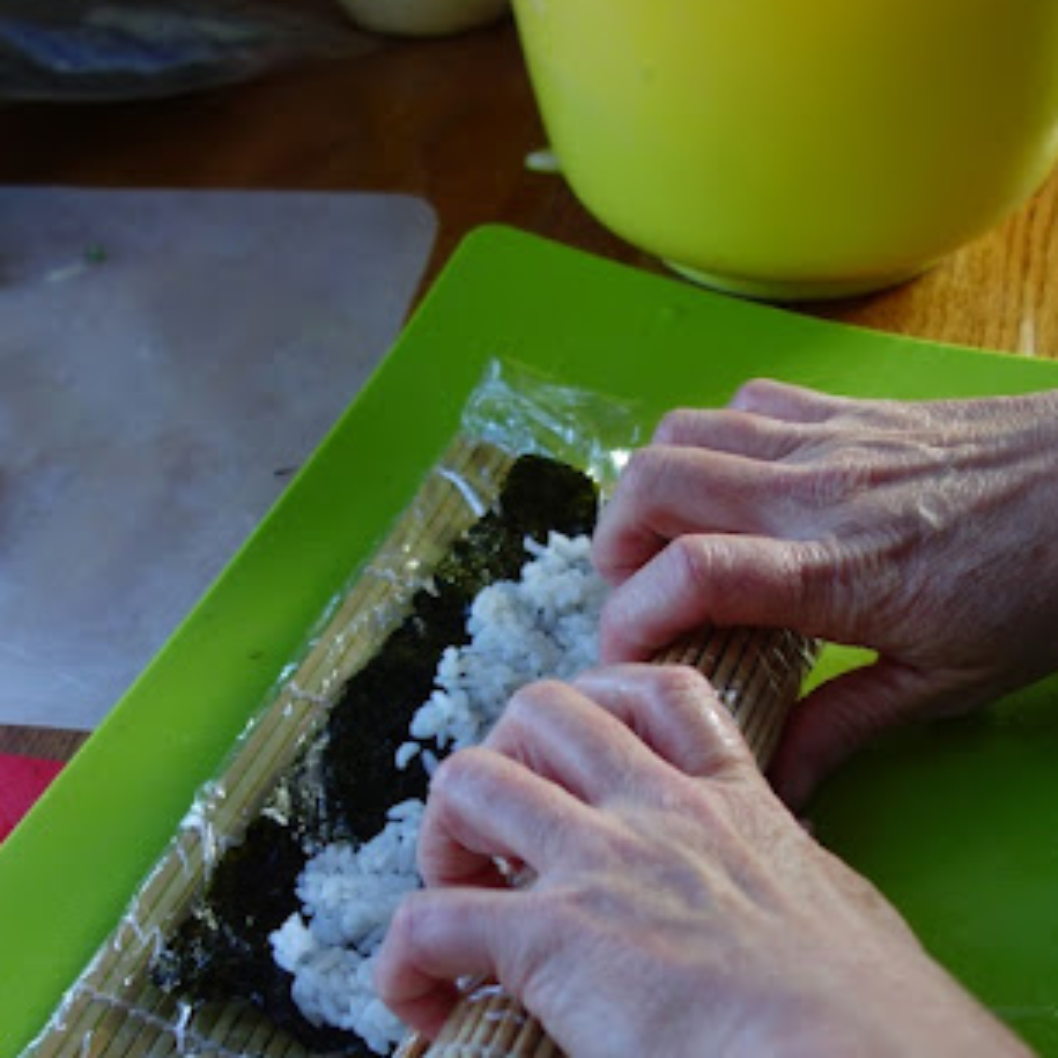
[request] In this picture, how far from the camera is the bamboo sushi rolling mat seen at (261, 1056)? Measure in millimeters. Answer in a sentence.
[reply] The depth is 604 mm.
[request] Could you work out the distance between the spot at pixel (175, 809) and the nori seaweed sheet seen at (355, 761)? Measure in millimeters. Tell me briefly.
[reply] Close to 53 mm.
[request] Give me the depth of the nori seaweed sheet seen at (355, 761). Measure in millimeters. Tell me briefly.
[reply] Around 656 mm.
